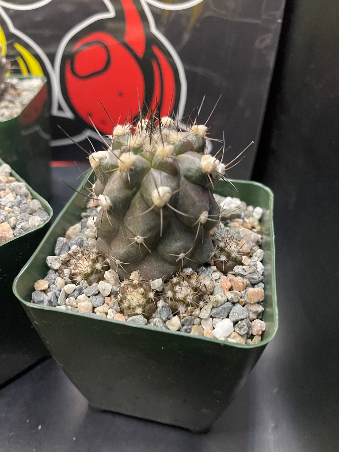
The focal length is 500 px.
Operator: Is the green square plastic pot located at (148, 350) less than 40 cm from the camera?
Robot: yes
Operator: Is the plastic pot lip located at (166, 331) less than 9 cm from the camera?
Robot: no
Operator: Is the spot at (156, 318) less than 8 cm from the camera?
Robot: no
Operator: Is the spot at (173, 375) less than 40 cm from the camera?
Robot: yes
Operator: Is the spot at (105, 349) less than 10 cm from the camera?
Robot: no
